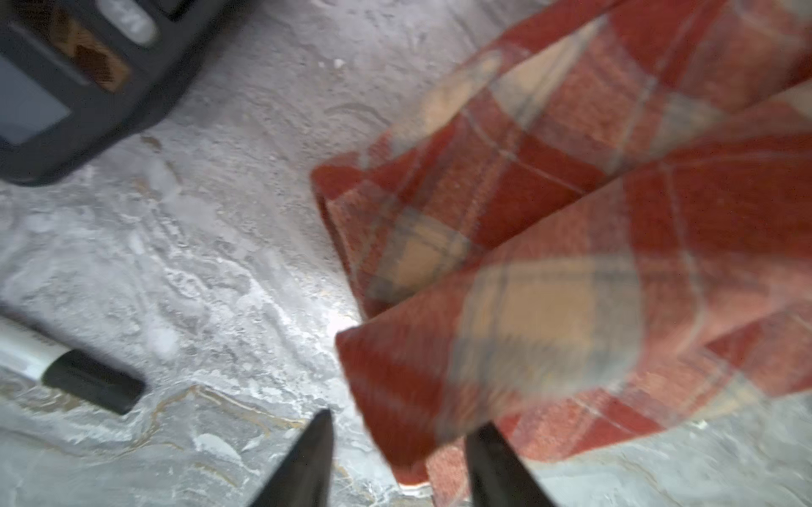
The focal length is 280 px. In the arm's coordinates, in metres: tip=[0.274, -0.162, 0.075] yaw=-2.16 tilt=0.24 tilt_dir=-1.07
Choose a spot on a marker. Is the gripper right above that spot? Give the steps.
Marker: at (83, 377)
Going straight down, the gripper lands at: (385, 326)
Error right in the picture ≈ -0.144 m
Error up in the picture ≈ -0.012 m
Picture right, in the arm's axes = (cos(yaw), sin(yaw)) = (cos(-2.16), sin(-2.16)) = (-0.556, -0.831)
Picture up, in the arm's axes = (-sin(yaw), cos(yaw)) = (0.831, -0.556)
Move = error right × picture right + error up × picture up = -0.144 × (-0.556, -0.831) + (-0.012) × (0.831, -0.556) = (0.070, 0.126) m
Target = tip + move = (0.274, -0.162) + (0.070, 0.126) = (0.344, -0.036) m
Distance to move = √(0.070² + 0.126²) = 0.144 m
Lined up (within 0.02 m)? 0.144 ≥ 0.02, so no
